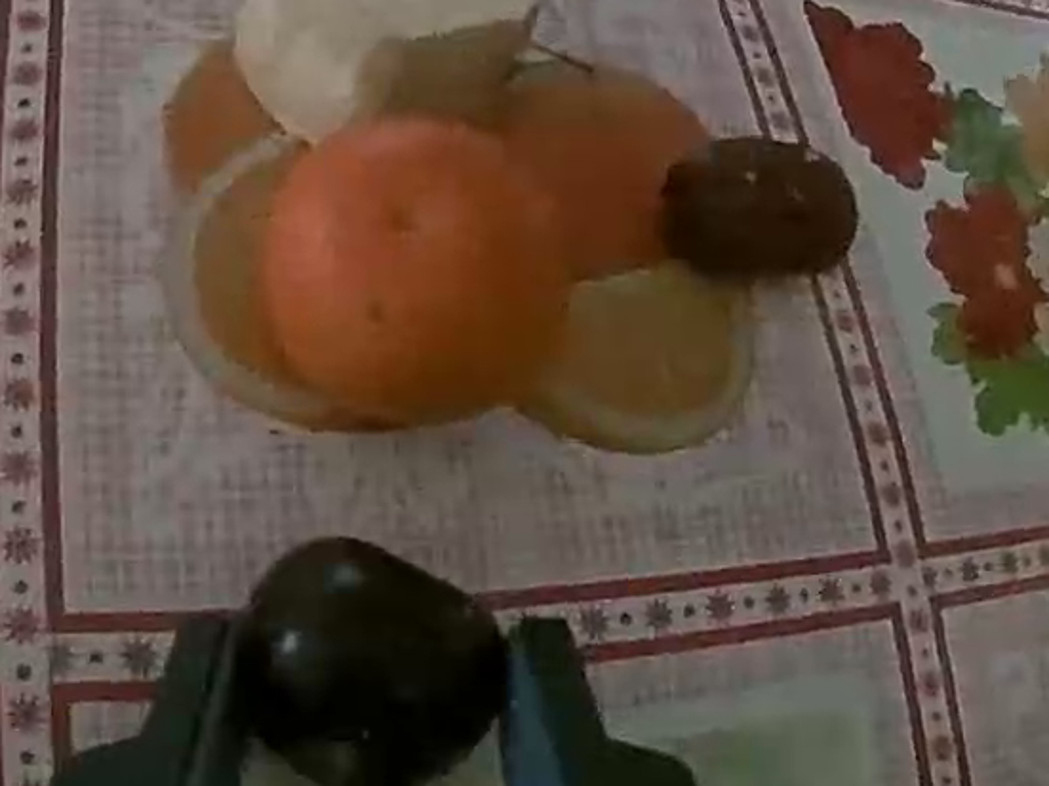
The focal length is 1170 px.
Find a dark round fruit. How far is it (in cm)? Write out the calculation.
Location: (749, 204)
Opposite edges: (760, 137), (760, 276)
Apparent span = 276 - 137 = 139 px
Physical span ≈ 2.0 cm
Depth = focal length · physical span / apparent span = 1170 · 2.0 / 139 = 16.8 cm
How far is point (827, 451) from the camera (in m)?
0.159
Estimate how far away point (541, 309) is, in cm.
13.1
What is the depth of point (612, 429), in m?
0.151
